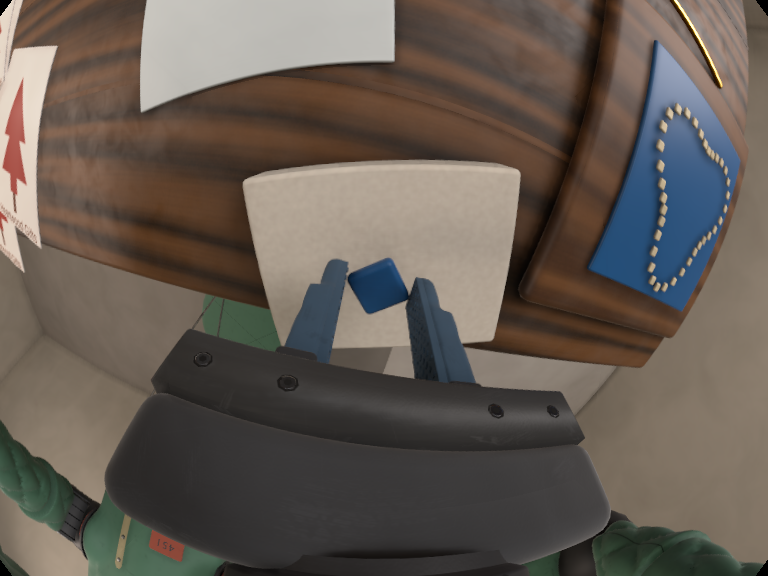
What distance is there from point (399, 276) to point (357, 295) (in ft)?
0.079

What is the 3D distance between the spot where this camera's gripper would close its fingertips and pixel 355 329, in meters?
0.072

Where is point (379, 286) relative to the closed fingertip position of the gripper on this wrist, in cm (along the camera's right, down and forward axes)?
(0.1, 0.1, -0.9)

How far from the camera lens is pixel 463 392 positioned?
67 millimetres

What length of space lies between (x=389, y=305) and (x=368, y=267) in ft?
0.078

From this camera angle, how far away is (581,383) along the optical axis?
1.487 metres

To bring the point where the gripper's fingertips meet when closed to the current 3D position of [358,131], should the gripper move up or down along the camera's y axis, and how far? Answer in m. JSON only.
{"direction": "up", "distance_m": 0.108}

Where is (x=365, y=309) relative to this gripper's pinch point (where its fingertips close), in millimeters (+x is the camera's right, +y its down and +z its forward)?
(-7, 13, -1)

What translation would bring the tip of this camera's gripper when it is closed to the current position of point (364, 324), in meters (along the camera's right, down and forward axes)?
(-0.012, 0.029, 0.059)

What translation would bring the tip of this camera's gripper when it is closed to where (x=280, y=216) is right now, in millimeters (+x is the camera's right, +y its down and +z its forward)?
(-63, -44, 16)

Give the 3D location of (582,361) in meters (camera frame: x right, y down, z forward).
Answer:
(0.263, 0.097, 0.303)

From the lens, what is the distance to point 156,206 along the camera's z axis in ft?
0.643

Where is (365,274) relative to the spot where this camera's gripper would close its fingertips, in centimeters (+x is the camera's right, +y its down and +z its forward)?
(-0.6, -0.5, -1.2)

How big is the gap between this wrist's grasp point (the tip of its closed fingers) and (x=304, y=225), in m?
0.064

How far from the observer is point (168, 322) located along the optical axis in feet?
3.943

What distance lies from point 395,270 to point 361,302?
2.5 centimetres

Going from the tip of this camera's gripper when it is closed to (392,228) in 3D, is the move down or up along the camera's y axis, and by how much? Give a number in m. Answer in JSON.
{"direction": "up", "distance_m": 0.035}

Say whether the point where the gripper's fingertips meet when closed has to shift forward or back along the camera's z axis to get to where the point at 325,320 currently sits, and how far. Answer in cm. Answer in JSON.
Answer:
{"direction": "back", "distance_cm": 5.5}

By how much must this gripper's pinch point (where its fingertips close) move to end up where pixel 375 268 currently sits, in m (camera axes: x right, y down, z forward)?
(-0.001, -0.008, -0.013)

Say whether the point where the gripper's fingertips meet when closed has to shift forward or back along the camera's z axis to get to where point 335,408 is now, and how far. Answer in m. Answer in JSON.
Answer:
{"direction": "back", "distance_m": 0.099}
